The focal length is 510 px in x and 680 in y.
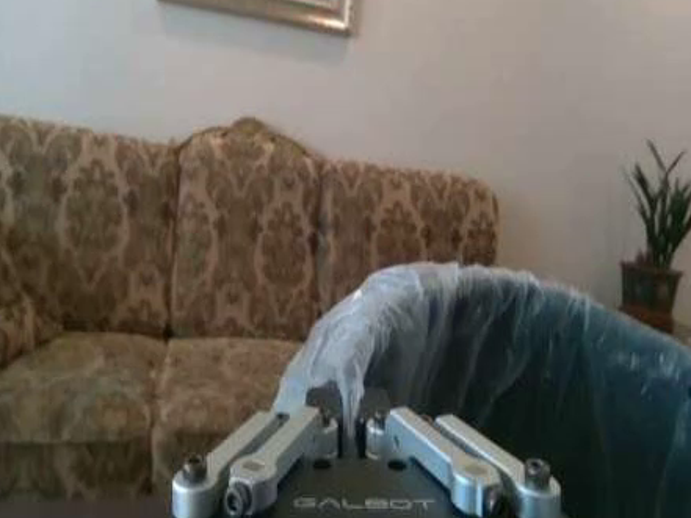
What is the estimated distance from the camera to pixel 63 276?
1667 millimetres

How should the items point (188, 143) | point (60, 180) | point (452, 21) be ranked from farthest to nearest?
point (452, 21)
point (188, 143)
point (60, 180)

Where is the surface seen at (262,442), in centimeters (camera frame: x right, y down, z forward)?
(-2.8, 4.5, 16.8)

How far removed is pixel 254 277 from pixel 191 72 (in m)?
0.724

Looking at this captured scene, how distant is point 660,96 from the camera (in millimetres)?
2711

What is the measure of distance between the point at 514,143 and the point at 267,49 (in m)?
1.234

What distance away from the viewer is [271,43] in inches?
84.24

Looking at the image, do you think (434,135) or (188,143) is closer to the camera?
(188,143)

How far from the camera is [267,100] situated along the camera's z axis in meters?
2.158

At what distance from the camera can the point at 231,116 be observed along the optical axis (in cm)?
212.3

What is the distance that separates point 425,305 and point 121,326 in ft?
5.511

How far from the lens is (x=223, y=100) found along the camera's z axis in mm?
2107

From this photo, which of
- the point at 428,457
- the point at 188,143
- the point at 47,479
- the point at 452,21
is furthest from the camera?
the point at 452,21

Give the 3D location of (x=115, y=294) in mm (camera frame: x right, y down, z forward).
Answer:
(-794, 91, 1717)

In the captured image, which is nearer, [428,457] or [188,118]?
[428,457]

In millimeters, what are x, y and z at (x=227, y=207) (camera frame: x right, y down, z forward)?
(-438, -146, 1860)

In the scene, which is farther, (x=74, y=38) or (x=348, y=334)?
(x=74, y=38)

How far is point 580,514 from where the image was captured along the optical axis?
0.282 meters

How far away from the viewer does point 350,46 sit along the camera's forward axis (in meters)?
2.232

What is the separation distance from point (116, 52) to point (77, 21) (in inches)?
6.52

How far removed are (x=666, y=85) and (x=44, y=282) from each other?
9.769 feet

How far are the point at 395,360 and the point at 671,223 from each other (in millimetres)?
2715

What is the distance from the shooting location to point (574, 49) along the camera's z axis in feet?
8.313
